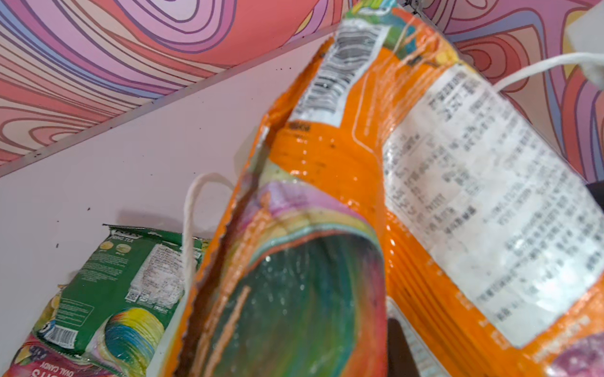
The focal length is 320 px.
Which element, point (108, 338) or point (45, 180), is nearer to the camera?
point (108, 338)

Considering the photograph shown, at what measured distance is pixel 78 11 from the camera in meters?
0.436

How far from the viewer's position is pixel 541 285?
0.299 feet

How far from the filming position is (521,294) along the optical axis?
91 mm

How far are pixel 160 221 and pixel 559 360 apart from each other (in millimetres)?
479

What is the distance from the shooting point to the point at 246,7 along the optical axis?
0.531m

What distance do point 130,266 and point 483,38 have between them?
669 millimetres

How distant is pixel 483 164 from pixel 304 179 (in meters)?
0.058

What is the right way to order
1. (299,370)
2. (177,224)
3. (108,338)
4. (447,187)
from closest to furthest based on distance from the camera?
1. (299,370)
2. (447,187)
3. (108,338)
4. (177,224)

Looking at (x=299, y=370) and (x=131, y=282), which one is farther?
(x=131, y=282)

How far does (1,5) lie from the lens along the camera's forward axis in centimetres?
39.9

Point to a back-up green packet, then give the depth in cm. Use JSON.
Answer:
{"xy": [113, 293], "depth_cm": 39.8}

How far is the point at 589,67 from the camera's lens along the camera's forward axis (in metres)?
0.126

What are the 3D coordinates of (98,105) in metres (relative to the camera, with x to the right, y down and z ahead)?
(-0.336, -0.133, 0.553)

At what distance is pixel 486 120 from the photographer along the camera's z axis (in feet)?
0.312

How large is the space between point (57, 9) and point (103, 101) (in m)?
0.150

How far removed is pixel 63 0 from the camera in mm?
421

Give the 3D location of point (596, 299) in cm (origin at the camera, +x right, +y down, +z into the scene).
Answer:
(8.7, 3.1, 9.1)
